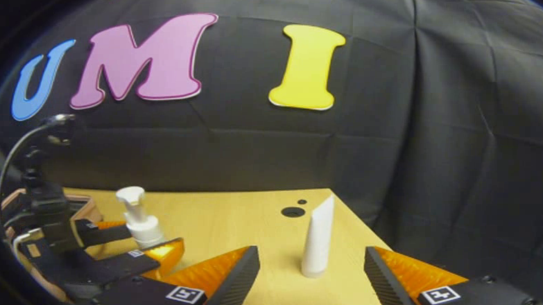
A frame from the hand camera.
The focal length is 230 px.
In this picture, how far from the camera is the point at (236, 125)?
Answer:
Around 19.6 in
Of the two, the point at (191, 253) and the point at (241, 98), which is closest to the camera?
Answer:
The point at (191, 253)
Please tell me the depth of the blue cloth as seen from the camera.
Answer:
This photo doesn't show any blue cloth.
